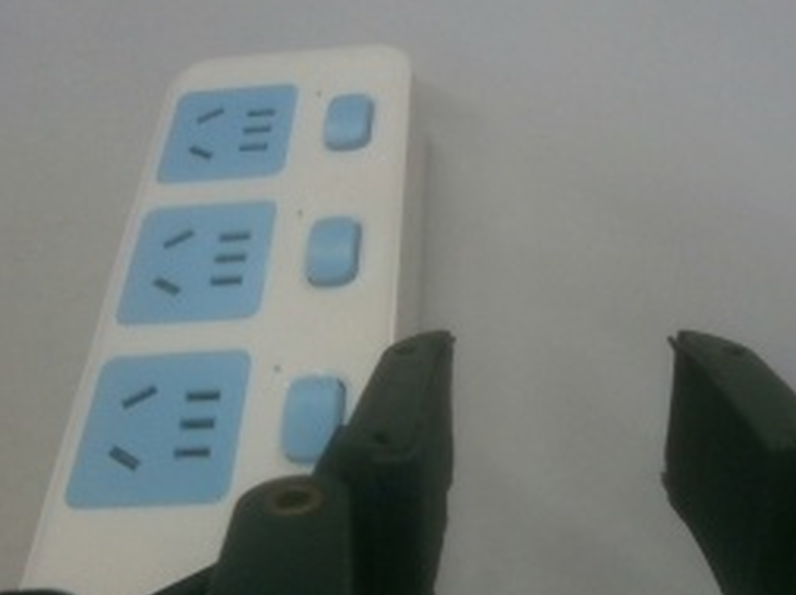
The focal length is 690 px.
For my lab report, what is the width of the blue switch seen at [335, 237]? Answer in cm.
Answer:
Looks like 1.2 cm.
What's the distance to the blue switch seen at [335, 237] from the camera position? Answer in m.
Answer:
0.154 m or so.
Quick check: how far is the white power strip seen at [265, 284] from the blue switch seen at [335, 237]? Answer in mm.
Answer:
Around 19 mm, point to point.
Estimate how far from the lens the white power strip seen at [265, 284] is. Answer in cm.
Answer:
Approximately 15.3 cm.
